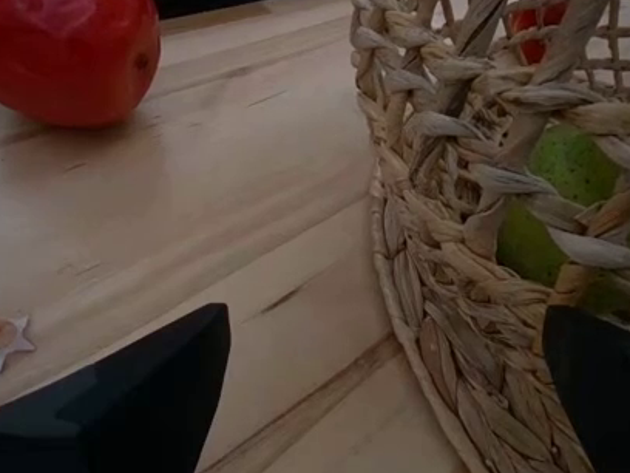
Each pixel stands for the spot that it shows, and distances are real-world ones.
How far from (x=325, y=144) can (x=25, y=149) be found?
5.90 inches

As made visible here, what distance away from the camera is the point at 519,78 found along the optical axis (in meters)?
0.098

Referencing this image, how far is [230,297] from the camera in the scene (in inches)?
8.33

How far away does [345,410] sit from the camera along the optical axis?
0.611ft

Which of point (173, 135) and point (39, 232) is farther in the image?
point (173, 135)

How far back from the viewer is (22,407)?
0.210 ft

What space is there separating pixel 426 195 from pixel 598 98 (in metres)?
0.055

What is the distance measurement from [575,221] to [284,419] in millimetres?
125

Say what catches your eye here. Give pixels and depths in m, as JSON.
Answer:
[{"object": "shiny red tomato", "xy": [51, 36], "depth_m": 0.211}]

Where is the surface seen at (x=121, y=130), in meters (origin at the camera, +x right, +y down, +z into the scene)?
(-0.100, -0.055, 0.267)

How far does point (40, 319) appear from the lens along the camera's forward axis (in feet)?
0.634

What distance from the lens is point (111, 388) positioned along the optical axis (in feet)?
0.226

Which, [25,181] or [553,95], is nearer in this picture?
[553,95]

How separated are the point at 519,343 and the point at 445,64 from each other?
80 mm

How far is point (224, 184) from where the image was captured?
0.834 ft

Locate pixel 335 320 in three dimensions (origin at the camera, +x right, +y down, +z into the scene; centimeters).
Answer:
(0.9, 3.6, 21.2)

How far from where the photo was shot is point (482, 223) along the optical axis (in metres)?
0.117

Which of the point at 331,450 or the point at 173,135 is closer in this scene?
the point at 331,450
